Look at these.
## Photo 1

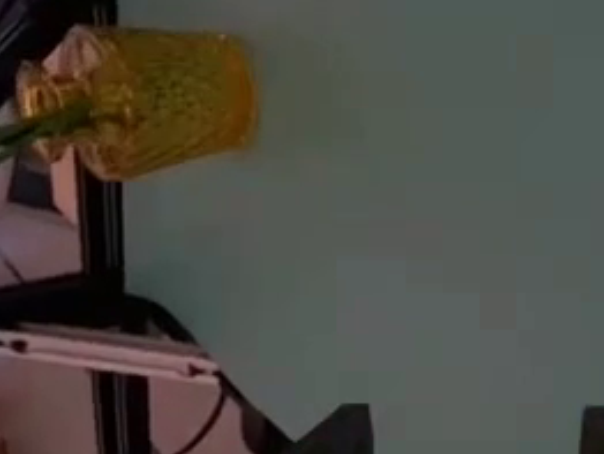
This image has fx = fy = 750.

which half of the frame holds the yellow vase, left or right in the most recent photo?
Left.
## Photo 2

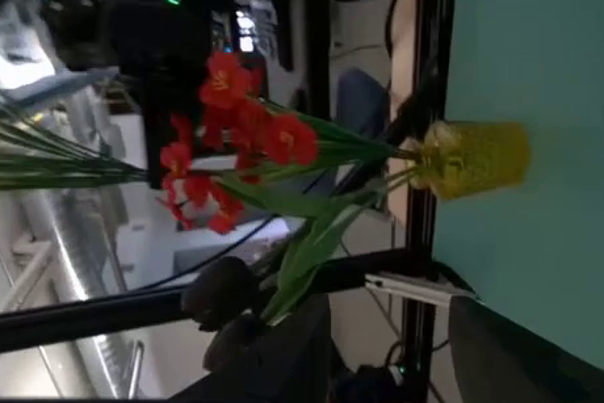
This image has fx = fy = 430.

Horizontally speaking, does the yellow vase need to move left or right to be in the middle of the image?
Left.
